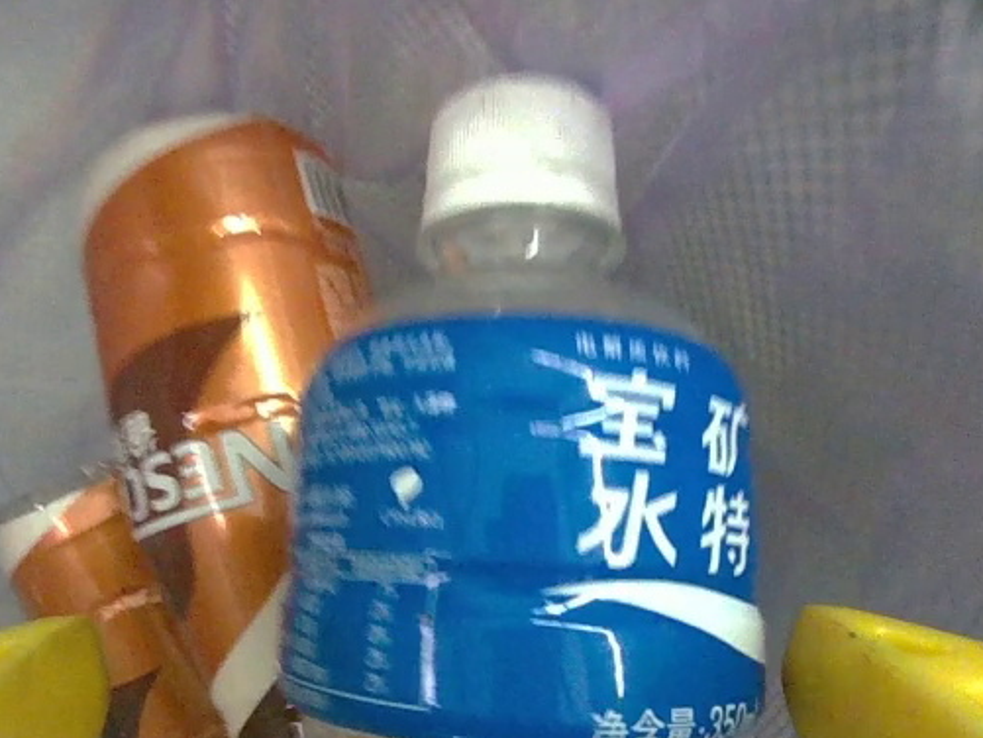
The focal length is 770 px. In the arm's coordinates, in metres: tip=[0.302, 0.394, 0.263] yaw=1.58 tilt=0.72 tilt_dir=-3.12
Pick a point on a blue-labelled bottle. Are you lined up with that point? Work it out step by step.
Blue-labelled bottle: pixel (534, 517)
Spot straight below the gripper: (446, 650)
Error right in the picture ≈ 0.009 m
Error up in the picture ≈ 0.014 m
Picture right, in the arm's axes = (cos(yaw), sin(yaw)) = (cos(1.58), sin(1.58)) = (-0.009, 1.000)
Picture up, in the arm's axes = (-sin(yaw), cos(yaw)) = (-1.000, -0.009)
Move = error right × picture right + error up × picture up = 0.009 × (-0.009, 1.000) + 0.014 × (-1.000, -0.009) = (-0.014, 0.009) m
New position = tip + move = (0.302, 0.394) + (-0.014, 0.009) = (0.288, 0.403) m
Distance to move = √((-0.014)² + 0.009²) = 0.017 m
Lined up (within 0.02 m)? 0.017 < 0.02, so yes
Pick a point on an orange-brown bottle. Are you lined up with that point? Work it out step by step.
Orange-brown bottle: pixel (210, 381)
Spot straight below the gripper: (446, 650)
Error right in the picture ≈ -0.039 m
Error up in the picture ≈ 0.041 m
Picture right, in the arm's axes = (cos(yaw), sin(yaw)) = (cos(1.58), sin(1.58)) = (-0.009, 1.000)
Picture up, in the arm's axes = (-sin(yaw), cos(yaw)) = (-1.000, -0.009)
Move = error right × picture right + error up × picture up = -0.039 × (-0.009, 1.000) + 0.041 × (-1.000, -0.009) = (-0.041, -0.039) m
New position = tip + move = (0.302, 0.394) + (-0.041, -0.039) = (0.261, 0.355) m
Distance to move = √((-0.041)² + (-0.039)²) = 0.057 m
Lined up (within 0.02 m)? 0.057 ≥ 0.02, so no
